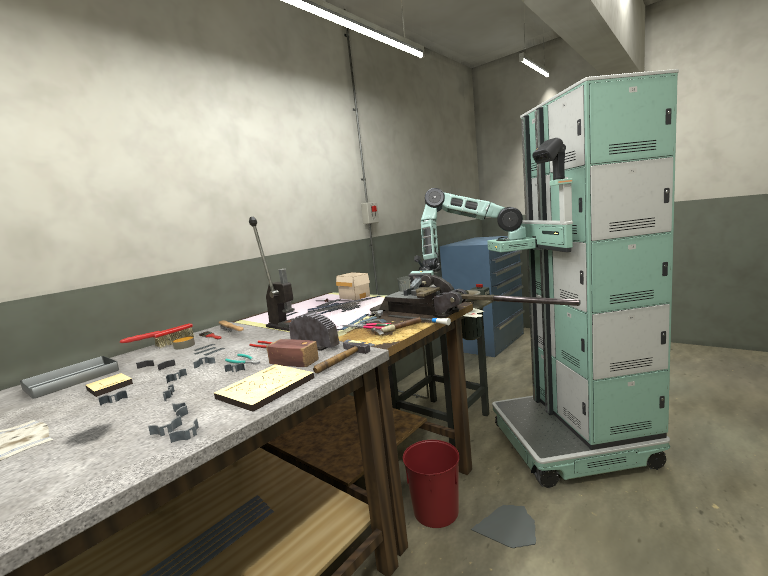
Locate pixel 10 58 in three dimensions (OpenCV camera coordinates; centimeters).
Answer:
(-126.8, -77.9, 132.1)

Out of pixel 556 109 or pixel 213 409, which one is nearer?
pixel 213 409

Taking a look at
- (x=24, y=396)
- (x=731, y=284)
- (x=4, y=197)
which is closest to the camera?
(x=24, y=396)

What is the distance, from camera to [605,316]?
5.354 feet

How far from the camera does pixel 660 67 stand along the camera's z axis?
2909 millimetres

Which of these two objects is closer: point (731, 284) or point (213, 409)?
point (213, 409)

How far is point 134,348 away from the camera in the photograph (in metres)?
1.63

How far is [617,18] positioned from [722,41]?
121.1 centimetres

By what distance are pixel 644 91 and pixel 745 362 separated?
2.37 meters

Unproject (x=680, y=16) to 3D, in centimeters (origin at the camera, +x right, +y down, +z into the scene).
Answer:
(212.1, -194.2, 278.1)

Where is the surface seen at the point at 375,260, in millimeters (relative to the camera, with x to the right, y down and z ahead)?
(-61, -198, 2794)

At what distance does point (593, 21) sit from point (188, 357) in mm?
2368

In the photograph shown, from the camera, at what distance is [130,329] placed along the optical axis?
1.62 meters

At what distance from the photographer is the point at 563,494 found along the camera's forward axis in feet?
5.65

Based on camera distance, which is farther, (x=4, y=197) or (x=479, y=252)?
(x=479, y=252)

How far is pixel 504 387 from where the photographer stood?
2.77 metres

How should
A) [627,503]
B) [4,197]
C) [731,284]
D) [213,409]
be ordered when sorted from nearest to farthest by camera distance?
1. [213,409]
2. [4,197]
3. [627,503]
4. [731,284]

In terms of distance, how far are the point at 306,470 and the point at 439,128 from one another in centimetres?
286.7

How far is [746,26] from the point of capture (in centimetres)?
259.0

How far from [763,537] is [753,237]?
225.3 cm

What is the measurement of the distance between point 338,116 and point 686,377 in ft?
9.48

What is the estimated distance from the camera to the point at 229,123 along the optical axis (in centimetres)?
192.4

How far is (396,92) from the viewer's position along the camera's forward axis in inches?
114.86
